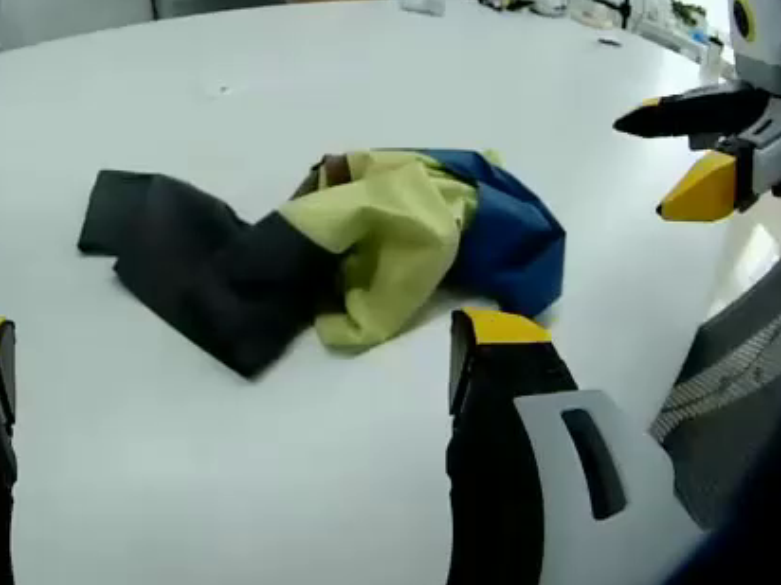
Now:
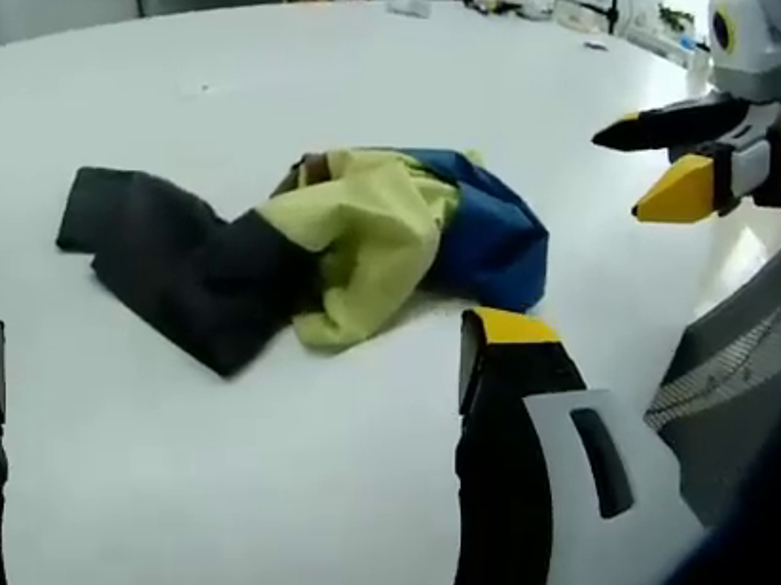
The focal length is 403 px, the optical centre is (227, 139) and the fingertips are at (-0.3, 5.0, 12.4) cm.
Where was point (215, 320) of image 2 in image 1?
[239, 322]
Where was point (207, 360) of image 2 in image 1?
[229, 361]
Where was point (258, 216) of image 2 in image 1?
[281, 218]
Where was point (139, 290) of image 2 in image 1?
[161, 292]
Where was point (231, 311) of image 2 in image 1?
[255, 313]
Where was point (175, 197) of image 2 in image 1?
[196, 200]
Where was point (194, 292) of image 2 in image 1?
[219, 294]
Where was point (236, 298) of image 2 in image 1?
[259, 300]
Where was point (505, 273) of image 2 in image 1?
[523, 273]
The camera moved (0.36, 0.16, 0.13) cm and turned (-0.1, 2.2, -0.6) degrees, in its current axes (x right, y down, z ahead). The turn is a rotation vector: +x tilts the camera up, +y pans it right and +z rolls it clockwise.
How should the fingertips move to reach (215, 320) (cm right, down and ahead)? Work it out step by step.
In image 1: (239, 322)
Lens distortion: small
With the camera's turn undone = (239, 322) rotated by (0.1, -2.2, 0.6) degrees = (222, 321)
Parallax in x = 222 - 215 = 7 px, too small to triangulate
Depth: about 20.4 cm
Right of the camera: about -0.6 cm
Down from the camera: about 9.9 cm
Offset = (right, down, depth) - fingertips = (-0.6, 9.9, 20.4) - (-0.3, 5.0, 12.4) = (-0.3, 4.9, 8.0) cm
Would closing now pinch that exact spot? no
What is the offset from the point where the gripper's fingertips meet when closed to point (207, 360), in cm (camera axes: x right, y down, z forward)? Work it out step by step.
In image 1: (229, 361)
Lens distortion: too large to triangulate
Depth: about 19.3 cm
Right of the camera: about -1.0 cm
Down from the camera: about 11.9 cm
Offset = (right, down, depth) - fingertips = (-1.0, 11.9, 19.3) - (-0.3, 5.0, 12.4) = (-0.7, 6.9, 6.9) cm
Would closing now pinch that exact spot? no
